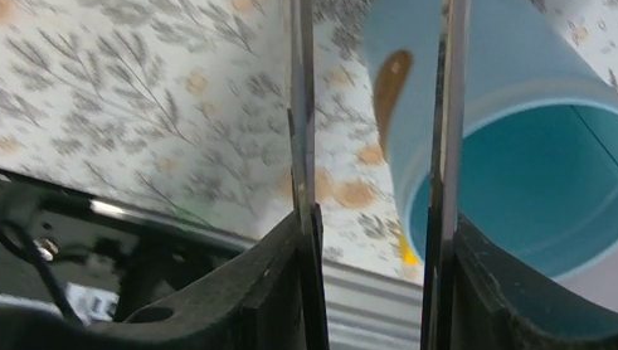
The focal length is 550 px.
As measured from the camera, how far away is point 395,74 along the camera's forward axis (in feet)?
0.81

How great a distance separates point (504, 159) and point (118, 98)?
0.775 ft

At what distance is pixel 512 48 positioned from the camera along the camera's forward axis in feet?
0.69

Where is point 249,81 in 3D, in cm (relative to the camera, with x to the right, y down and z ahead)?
(-3.6, -5.9, 34.7)

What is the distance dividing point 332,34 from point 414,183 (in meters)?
0.16

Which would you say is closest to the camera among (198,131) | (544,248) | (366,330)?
(544,248)

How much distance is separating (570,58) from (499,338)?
0.593 feet

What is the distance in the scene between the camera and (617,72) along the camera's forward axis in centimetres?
34.7

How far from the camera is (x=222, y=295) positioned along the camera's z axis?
0.09 metres

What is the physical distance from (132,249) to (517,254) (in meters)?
0.28

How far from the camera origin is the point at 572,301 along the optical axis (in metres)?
0.07

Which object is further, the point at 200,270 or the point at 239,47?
the point at 200,270

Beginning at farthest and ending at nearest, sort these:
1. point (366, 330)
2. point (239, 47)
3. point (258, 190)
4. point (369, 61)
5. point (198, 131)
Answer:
point (366, 330) > point (258, 190) > point (198, 131) > point (239, 47) > point (369, 61)

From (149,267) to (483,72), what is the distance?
0.967 ft

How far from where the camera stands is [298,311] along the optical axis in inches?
4.03

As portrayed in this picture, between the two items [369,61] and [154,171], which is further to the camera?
[154,171]

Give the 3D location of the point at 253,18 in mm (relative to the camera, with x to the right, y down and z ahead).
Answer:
(-32, -92, 321)

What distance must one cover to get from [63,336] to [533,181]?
264 mm

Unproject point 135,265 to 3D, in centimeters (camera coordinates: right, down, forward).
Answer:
(-12.5, 6.5, 42.0)

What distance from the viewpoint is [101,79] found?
0.34 metres

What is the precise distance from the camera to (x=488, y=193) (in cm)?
27.2

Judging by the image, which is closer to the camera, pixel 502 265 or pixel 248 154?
pixel 502 265

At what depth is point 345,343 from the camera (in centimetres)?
52.3
